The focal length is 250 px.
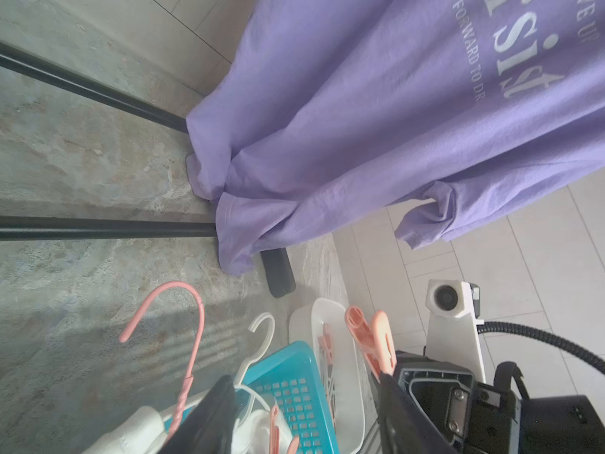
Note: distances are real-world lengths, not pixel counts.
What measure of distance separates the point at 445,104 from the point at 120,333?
0.421 meters

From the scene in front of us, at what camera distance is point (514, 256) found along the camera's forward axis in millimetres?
600

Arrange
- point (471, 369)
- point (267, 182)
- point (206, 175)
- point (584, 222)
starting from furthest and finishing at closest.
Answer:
point (584, 222), point (267, 182), point (206, 175), point (471, 369)

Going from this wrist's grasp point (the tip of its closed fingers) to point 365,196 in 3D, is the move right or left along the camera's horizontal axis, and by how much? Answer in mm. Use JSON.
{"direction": "right", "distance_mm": 76}

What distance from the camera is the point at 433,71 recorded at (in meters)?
0.281

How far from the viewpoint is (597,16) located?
23.0cm

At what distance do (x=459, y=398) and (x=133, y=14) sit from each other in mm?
555

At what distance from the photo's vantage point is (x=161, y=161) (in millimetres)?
360

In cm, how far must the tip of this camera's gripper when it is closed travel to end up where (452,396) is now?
15.2

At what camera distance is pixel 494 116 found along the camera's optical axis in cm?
25.5

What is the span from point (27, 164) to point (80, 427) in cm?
22.6

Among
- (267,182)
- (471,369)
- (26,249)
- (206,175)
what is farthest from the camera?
(267,182)

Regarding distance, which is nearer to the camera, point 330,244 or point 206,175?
point 206,175

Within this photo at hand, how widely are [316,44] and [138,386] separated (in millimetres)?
404

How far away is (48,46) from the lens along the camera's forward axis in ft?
0.965

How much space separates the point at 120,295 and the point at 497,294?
29.94 inches

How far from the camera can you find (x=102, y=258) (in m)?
0.266

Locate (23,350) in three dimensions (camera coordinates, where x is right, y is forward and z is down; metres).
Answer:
(-0.222, 0.203, 0.092)

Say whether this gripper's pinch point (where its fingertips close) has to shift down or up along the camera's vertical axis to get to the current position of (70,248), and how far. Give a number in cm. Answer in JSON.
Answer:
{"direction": "up", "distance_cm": 3.5}

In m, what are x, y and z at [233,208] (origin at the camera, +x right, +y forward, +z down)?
(-0.094, 0.349, -0.023)

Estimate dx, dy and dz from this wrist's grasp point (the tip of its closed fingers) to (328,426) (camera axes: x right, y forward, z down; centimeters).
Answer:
(3.2, 22.7, 19.0)

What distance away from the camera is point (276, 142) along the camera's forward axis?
0.371 metres

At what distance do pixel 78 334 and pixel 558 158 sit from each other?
48.8 centimetres

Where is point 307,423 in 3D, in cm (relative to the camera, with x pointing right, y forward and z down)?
(0.7, 32.6, 24.4)

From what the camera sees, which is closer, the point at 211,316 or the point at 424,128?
the point at 424,128

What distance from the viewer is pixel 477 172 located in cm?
28.4

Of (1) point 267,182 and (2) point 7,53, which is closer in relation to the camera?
(2) point 7,53
